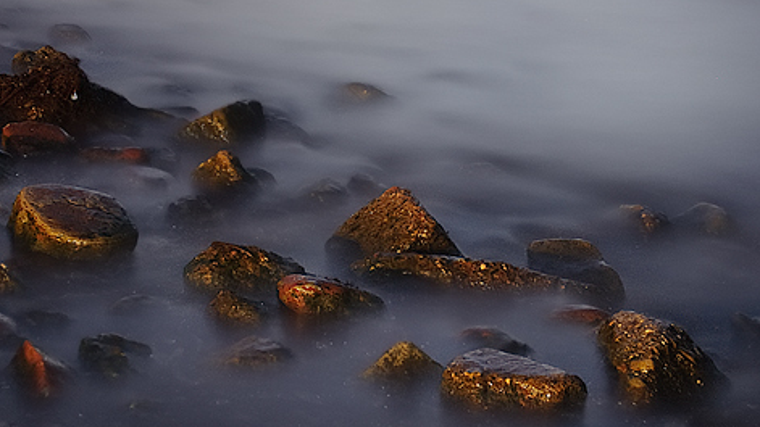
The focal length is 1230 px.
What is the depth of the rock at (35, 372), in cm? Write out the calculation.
Endpoints: (13, 356), (59, 388)
Actual size ≈ 15.1 cm
Size in the image = √((59 − 13)² + (388 − 356)²) = 56 px
Distance from the camera = focal length × actual size / size in the image = 1230 × 15.1 / 56 = 331.7 cm
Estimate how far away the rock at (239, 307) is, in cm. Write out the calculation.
Endpoints: (212, 298), (259, 321)
Actual size ≈ 16.0 cm
Size in the image = √((259 − 212)² + (321 − 298)²) = 52 px
Distance from the camera = focal length × actual size / size in the image = 1230 × 16.0 / 52 = 378.5 cm
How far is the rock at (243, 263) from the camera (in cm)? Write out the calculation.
Endpoints: (183, 268), (304, 268)
Actual size ≈ 39.3 cm
Size in the image = 304 − 183 = 121 px
Distance from the camera = focal length × actual size / size in the image = 1230 × 39.3 / 121 = 399.5 cm
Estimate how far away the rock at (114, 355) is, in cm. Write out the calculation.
Endpoints: (84, 337), (146, 357)
Actual size ≈ 18.2 cm
Size in the image = √((146 − 84)² + (357 − 337)²) = 65 px
Distance from the camera = focal length × actual size / size in the image = 1230 × 18.2 / 65 = 344.4 cm
